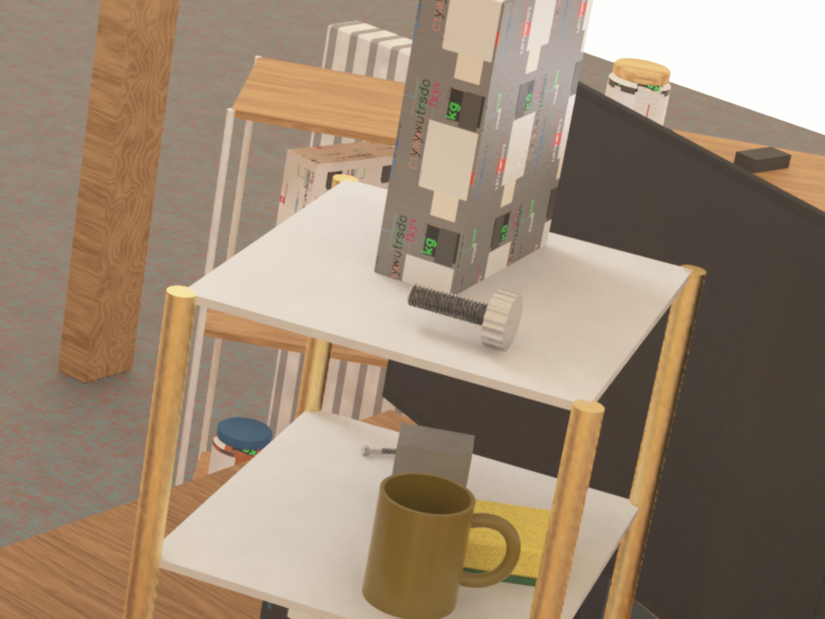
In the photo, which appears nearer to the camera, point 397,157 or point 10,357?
point 397,157

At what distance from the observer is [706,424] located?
180.8 cm

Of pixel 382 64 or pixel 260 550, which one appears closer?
pixel 260 550

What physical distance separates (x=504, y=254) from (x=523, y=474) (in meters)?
0.23

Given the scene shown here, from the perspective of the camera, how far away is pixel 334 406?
12.652 ft

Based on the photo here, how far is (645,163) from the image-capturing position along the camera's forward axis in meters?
1.85

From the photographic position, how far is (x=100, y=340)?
4.10m

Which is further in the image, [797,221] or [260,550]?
[797,221]

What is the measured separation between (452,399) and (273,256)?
1.803 feet

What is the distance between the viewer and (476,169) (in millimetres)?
1538

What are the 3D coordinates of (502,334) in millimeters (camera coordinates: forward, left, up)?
(1472, -57, -16)

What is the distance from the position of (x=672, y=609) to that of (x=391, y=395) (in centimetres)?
44.0

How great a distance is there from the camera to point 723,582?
180.3 cm

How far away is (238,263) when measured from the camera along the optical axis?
61.58 inches

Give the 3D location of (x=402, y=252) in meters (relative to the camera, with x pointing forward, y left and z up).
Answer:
(1.576, 0.007, 0.039)

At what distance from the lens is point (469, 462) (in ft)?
5.48

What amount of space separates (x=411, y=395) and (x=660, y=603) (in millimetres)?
392
